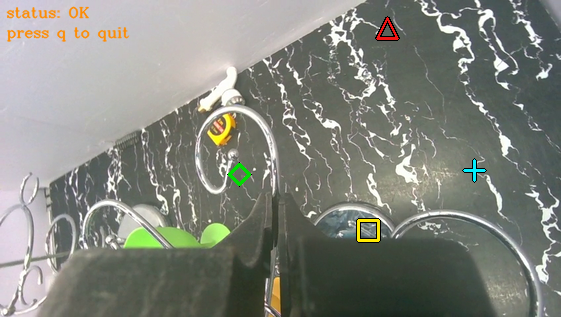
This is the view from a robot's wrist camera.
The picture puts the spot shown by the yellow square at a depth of 422 mm.
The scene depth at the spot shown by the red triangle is 457 mm.
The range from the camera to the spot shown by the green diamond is 538 mm.
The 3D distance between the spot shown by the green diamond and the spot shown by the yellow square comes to 249 mm.
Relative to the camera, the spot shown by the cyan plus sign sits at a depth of 385 mm.
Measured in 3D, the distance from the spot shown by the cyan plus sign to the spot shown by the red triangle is 254 mm.
